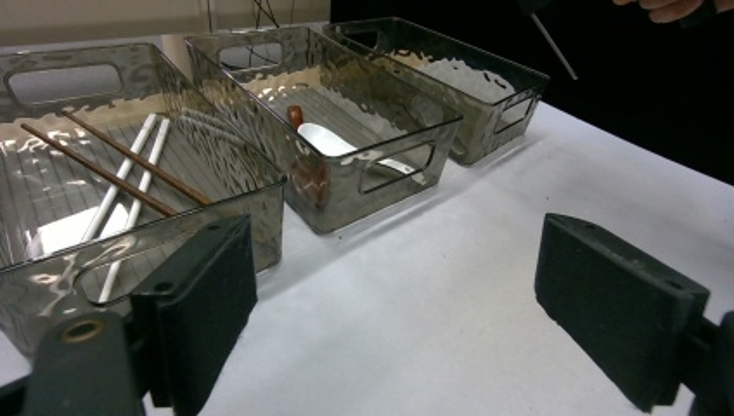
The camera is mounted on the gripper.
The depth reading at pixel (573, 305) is 8.5 centimeters.
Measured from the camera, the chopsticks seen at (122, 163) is 33.3 centimeters away.
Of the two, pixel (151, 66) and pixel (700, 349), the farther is pixel (151, 66).
